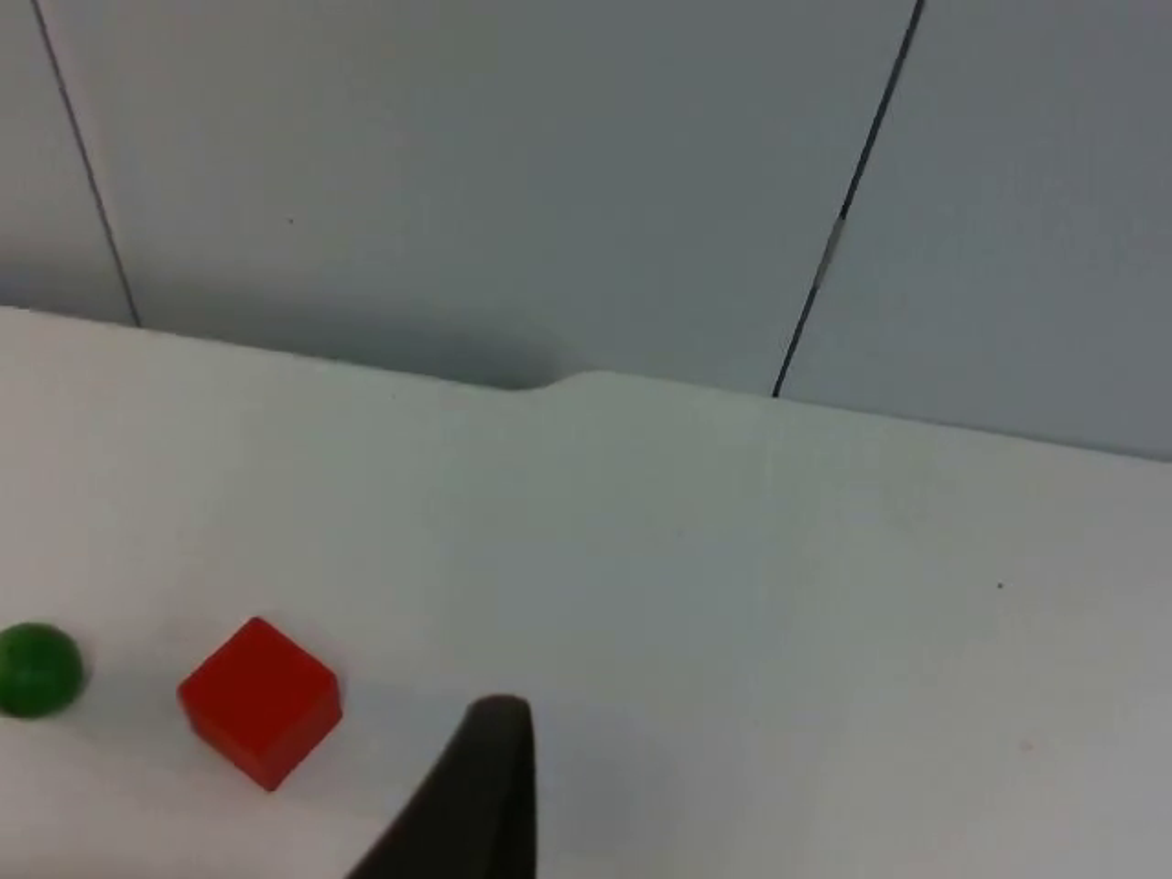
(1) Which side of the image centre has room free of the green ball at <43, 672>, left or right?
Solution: right
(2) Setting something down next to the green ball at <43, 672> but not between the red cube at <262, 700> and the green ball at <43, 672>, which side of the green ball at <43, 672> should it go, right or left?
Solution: left
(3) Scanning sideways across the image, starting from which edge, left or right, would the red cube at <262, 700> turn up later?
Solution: right
